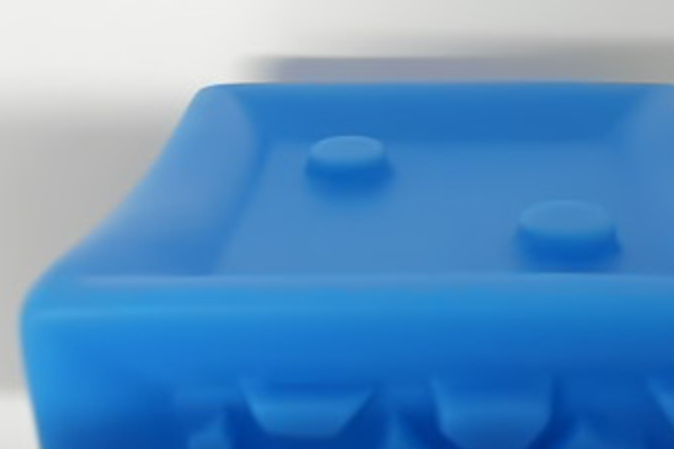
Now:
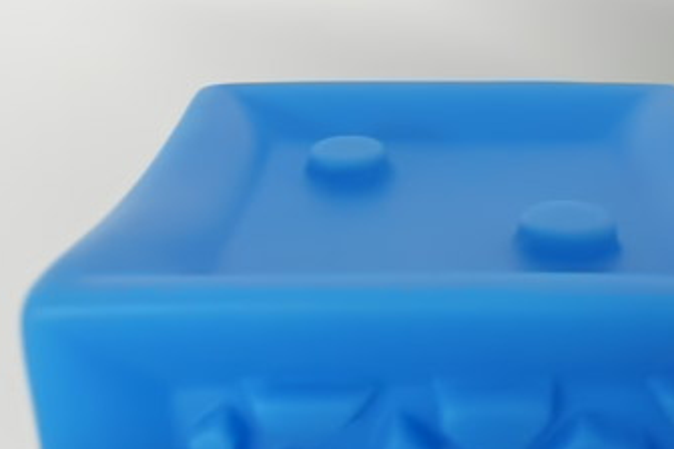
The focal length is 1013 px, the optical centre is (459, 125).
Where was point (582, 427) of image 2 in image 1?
moved
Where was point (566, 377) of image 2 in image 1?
moved
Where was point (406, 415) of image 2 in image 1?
moved
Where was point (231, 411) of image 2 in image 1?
moved
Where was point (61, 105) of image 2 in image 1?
out of view
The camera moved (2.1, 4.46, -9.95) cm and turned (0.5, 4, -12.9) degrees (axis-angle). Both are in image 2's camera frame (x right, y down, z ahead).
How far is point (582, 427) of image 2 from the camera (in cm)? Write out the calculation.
Match in image 1: it moved, so can't triangulate
Depth ≈ 7.0 cm
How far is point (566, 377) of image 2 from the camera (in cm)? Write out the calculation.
Match in image 1: it moved, so can't triangulate
Depth ≈ 6.9 cm
